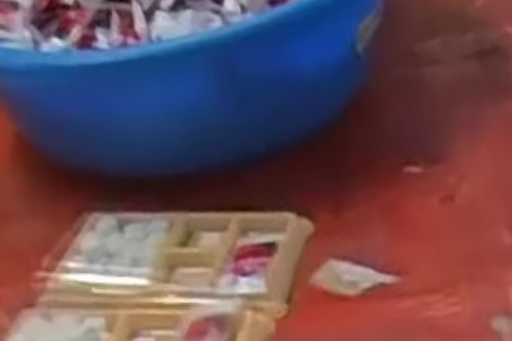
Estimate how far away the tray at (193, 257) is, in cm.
61.4
